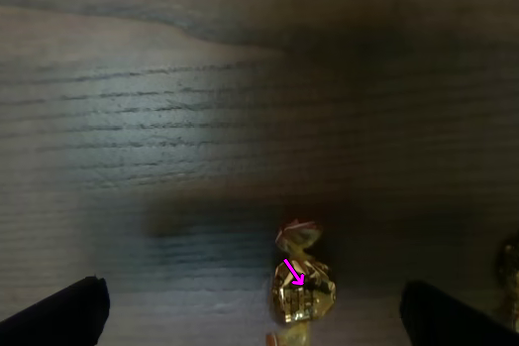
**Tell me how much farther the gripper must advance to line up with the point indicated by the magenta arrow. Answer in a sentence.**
Moving straight along its axis, the tool tip reaches the level of the point indicated by the magenta arrow after 0.6 cm.

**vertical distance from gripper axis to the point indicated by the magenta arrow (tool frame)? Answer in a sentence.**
The vertical component of the point indicated by the magenta arrow's offset from the gripper axis, in the wrist image, is 0.7 cm down.

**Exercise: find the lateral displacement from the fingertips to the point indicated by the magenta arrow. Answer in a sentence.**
The side-to-side move that centers the gripper on the point indicated by the magenta arrow is 1.4 cm right.

